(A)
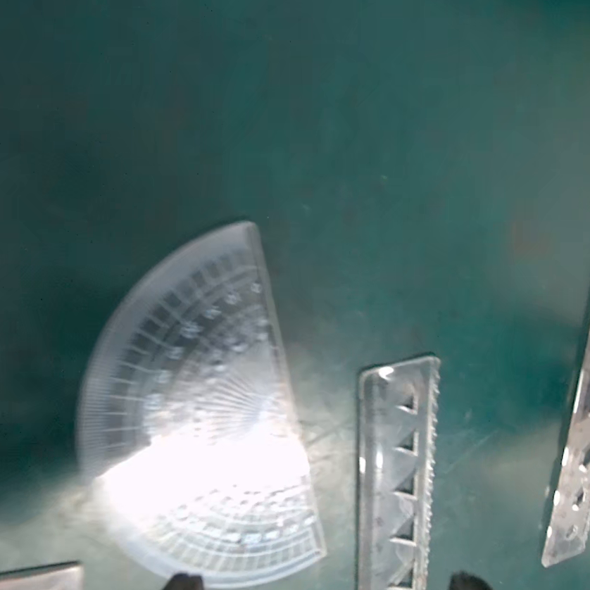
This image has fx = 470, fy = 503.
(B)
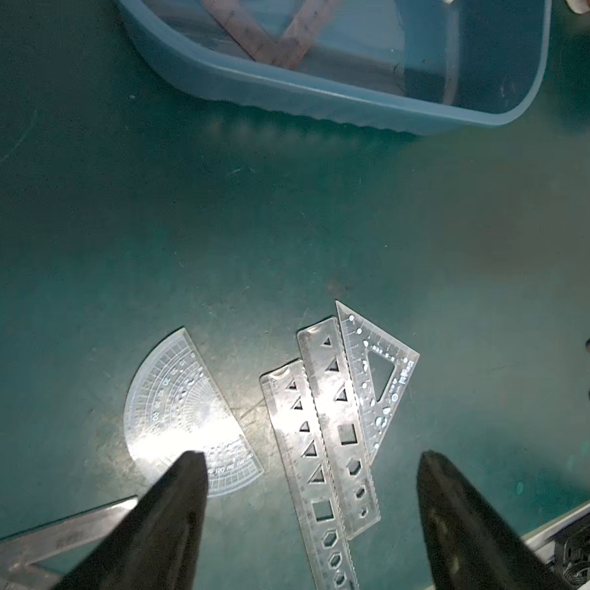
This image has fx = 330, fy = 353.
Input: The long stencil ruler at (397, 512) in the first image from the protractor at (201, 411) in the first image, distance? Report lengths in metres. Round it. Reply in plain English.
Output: Taking depth into account, the long stencil ruler at (397, 512) in the first image and the protractor at (201, 411) in the first image are 0.08 metres apart.
